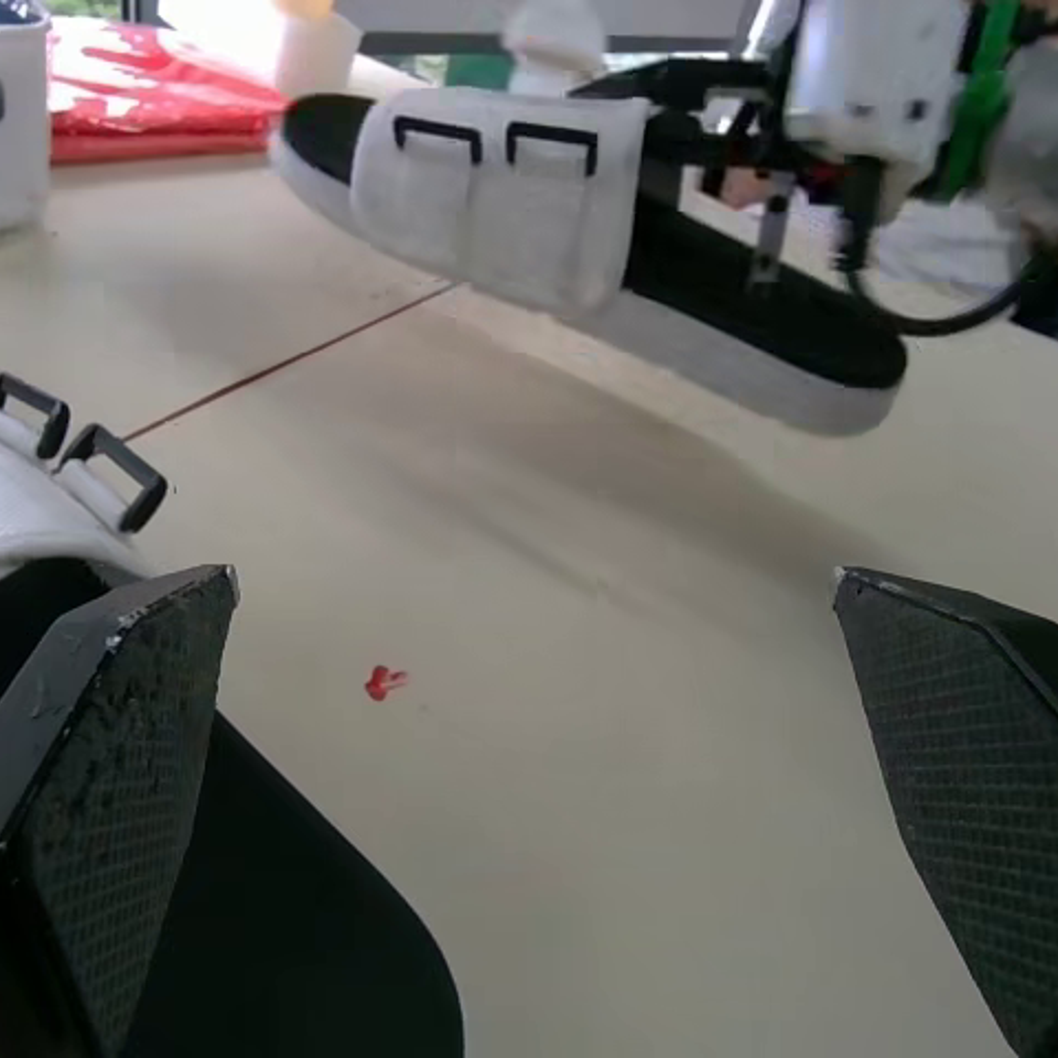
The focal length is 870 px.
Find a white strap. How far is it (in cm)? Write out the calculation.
Pixel: (497, 192)
Opposite edges: (480, 287), (507, 95)
Size in pixels = √((507 − 480)² + (287 − 95)²) = 194 px
True size ≈ 6.4 cm
Depth = focal length × true size ÷ size in pixels = 870 × 6.4 ÷ 194 = 28.7 cm
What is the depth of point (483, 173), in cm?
29.3
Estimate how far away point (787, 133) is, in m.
0.28
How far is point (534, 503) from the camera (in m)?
0.33
